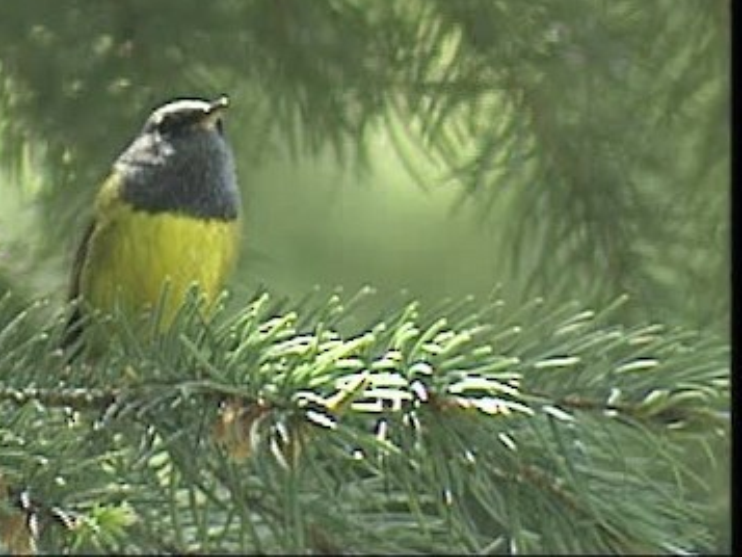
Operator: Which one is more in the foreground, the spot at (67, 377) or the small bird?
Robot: The spot at (67, 377).
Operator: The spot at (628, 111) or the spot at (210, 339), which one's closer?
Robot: The spot at (210, 339).
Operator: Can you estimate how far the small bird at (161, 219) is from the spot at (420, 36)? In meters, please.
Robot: 0.103 metres.
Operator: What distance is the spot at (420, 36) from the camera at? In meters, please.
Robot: 1.138 metres.
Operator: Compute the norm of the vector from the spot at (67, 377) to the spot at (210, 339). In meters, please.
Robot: 0.039 metres.
